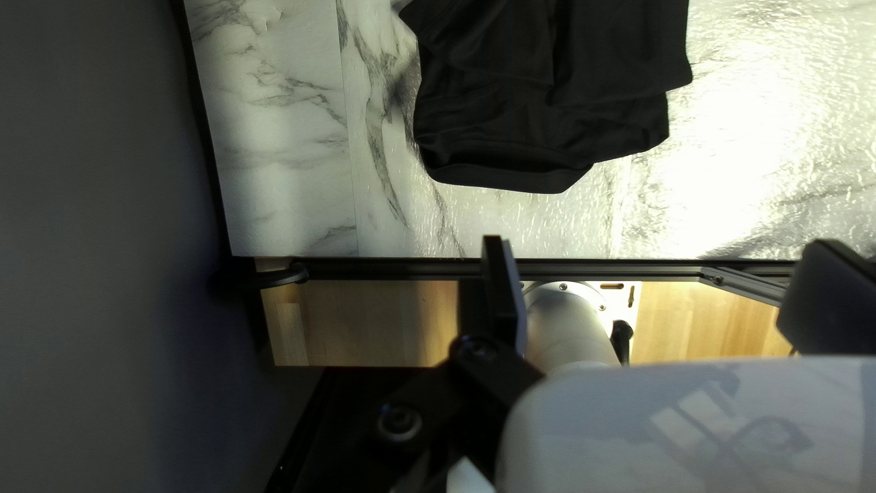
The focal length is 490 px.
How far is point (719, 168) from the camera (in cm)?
53.1
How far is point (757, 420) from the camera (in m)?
0.067
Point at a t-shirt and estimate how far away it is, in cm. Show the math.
Position in the image: (552, 72)
Endpoints: (417, 96), (665, 96)
Apparent size = 665 - 417 = 248 px
True size: about 24.8 cm
Distance = focal length * true size / apparent size = 490 * 24.8 / 248 = 49.0 cm
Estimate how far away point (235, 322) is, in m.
0.653
